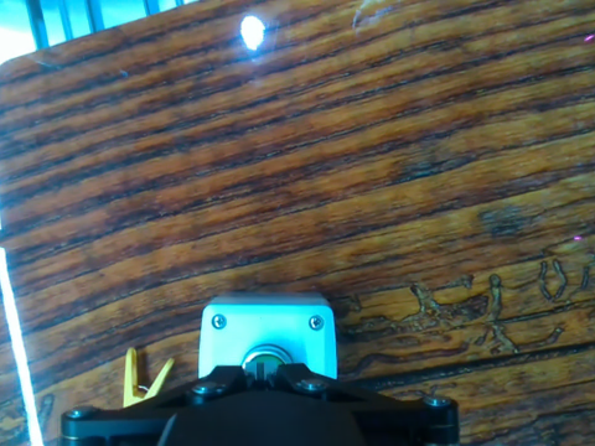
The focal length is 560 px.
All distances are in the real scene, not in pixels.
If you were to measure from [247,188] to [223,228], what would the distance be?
0.103 ft

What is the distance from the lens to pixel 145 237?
1.234ft

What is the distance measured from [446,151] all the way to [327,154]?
0.079 metres

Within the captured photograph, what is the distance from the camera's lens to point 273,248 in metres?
0.377

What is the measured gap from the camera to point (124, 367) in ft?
1.224

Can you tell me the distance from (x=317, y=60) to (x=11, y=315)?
0.270 metres

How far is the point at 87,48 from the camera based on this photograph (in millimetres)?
379

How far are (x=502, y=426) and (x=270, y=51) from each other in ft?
0.958

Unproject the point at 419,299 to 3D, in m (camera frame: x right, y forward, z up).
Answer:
(0.081, 0.377, -0.051)

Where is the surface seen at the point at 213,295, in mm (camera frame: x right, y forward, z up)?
(-56, 376, -49)

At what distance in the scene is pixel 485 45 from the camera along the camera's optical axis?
38.1cm

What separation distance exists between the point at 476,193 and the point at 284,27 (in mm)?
171

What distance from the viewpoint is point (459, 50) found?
38.1 cm

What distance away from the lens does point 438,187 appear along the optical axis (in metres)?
0.379

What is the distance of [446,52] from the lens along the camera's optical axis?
381mm

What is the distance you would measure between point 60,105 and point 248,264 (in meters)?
0.169

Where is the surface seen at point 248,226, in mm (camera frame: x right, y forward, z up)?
(-33, 377, -2)

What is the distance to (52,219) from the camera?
375 mm
